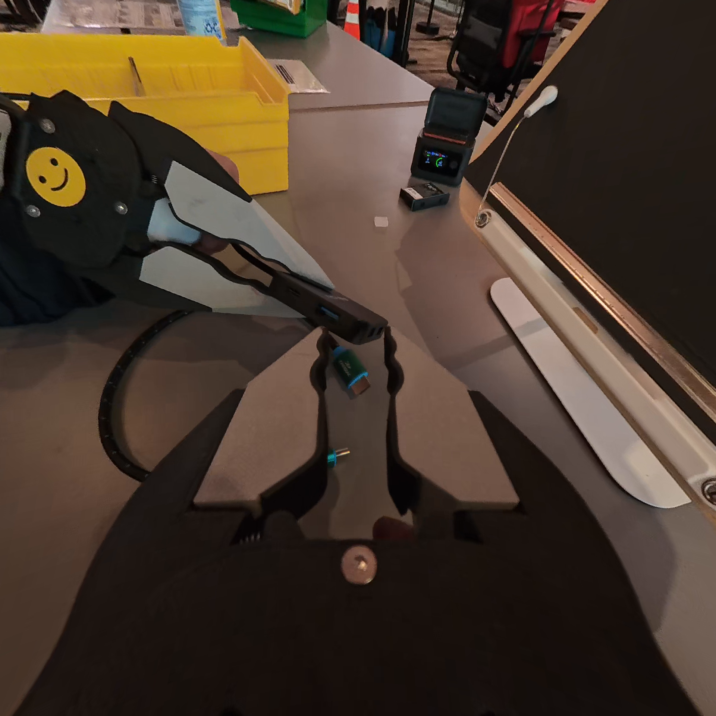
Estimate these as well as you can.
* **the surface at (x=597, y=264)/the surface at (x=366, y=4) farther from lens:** the surface at (x=366, y=4)
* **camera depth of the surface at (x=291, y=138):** 0.474 m
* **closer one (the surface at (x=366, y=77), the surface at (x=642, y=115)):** the surface at (x=642, y=115)
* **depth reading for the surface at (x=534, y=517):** 0.061 m
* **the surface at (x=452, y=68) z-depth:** 2.111 m
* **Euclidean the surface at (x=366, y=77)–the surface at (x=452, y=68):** 2.107 m
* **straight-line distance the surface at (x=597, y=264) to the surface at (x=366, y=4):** 4.670 m
